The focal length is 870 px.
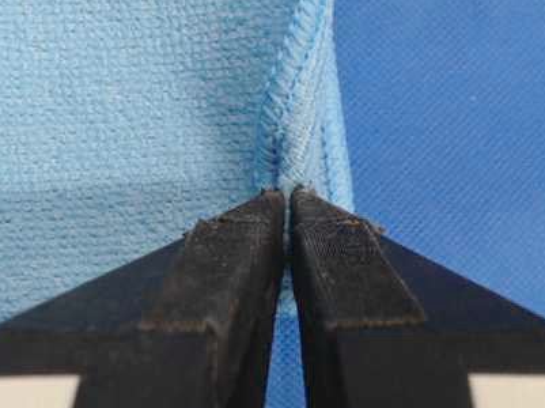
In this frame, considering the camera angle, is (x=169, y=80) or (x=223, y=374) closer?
(x=223, y=374)

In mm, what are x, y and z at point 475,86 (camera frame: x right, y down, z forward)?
(44, -26, 189)

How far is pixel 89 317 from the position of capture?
0.09m

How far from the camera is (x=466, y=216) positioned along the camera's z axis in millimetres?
188

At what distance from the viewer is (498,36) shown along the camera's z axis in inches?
7.50

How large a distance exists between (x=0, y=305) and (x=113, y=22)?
2.33 inches

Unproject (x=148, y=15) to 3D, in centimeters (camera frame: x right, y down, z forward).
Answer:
(-2.5, -3.8, 17.2)

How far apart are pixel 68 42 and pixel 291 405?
85mm

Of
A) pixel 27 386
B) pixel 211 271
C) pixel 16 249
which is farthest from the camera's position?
pixel 16 249

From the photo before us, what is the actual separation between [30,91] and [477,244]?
0.10 m

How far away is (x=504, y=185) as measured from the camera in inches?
7.47

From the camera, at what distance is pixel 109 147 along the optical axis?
0.17 m

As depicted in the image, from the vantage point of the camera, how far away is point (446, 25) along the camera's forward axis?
188mm

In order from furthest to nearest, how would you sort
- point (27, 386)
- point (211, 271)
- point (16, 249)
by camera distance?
point (16, 249), point (211, 271), point (27, 386)

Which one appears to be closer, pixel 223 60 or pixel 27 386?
pixel 27 386

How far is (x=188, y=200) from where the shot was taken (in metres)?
0.17

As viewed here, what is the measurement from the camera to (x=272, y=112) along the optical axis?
0.16 meters

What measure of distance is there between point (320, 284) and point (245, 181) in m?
0.07

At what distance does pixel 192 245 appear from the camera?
11.7 centimetres

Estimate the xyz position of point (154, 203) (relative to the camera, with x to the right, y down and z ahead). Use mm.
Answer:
(-23, 0, 169)

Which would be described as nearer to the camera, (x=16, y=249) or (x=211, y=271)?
(x=211, y=271)

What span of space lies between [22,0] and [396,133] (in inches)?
3.21

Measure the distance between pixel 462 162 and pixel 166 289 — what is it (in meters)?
0.11
